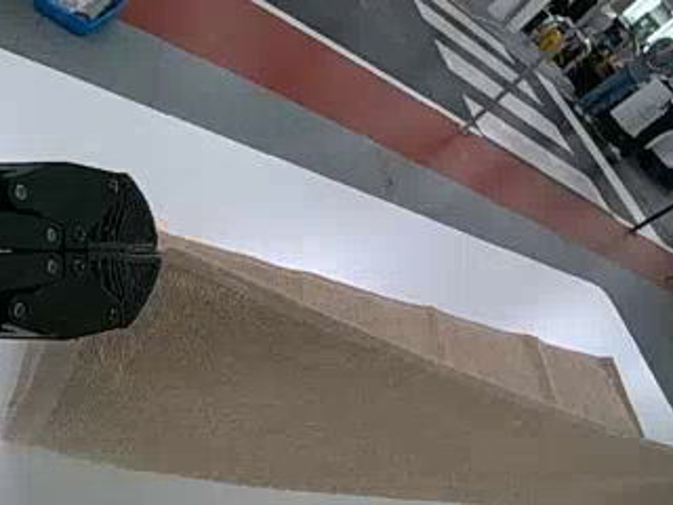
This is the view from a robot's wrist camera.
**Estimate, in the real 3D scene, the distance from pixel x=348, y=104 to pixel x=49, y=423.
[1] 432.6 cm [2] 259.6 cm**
[2] 259.6 cm

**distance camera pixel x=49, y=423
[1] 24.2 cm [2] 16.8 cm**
[1] 24.2 cm

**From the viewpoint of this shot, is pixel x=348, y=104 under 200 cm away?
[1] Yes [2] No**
[2] No

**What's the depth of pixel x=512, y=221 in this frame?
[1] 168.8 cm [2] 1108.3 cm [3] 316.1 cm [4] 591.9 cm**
[3] 316.1 cm

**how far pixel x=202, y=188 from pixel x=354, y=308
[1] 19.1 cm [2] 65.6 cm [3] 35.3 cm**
[1] 19.1 cm

